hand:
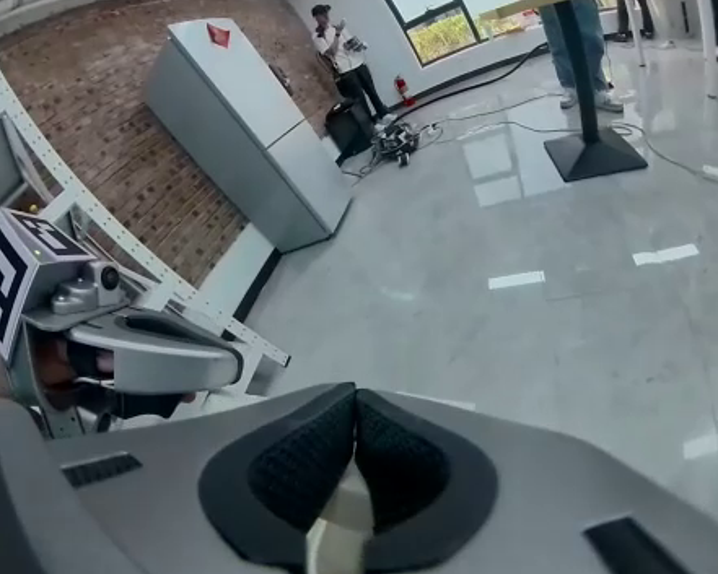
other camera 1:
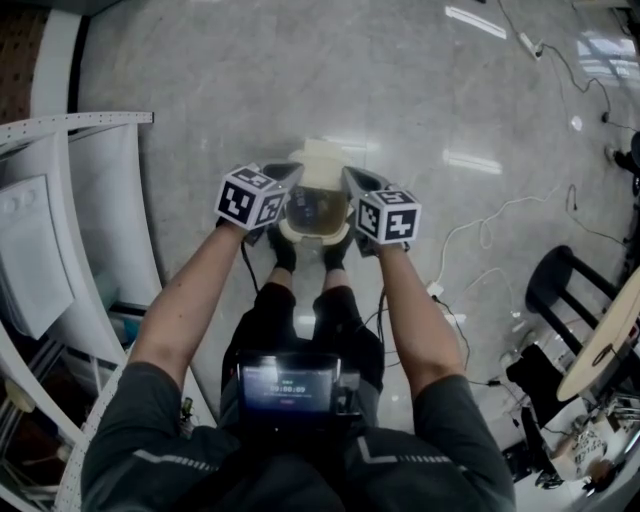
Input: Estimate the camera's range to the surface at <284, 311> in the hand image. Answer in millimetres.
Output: 1311 millimetres
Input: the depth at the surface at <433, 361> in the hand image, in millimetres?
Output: 700 millimetres
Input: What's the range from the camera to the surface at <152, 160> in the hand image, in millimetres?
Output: 1065 millimetres
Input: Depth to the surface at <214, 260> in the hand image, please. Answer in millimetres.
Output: 1401 millimetres
